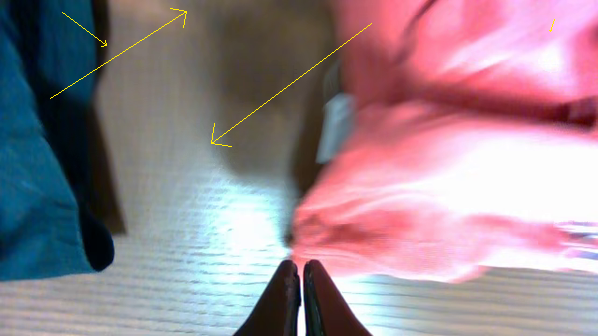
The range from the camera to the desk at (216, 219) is 160 millimeters.
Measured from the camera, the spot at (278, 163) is 156 millimeters away.
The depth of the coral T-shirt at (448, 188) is 144 millimeters.
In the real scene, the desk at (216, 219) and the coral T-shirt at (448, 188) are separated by 118 millimeters, point to point.
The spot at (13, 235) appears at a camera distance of 128 millimeters.
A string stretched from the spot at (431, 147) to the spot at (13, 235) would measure 185 millimeters.
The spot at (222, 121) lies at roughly 149 millimeters from the camera.
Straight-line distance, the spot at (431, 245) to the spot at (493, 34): 104 millimeters.
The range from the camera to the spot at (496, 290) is 176 millimeters.
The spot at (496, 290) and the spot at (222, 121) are 182 millimeters apart.
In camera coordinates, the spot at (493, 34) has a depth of 137 millimeters.
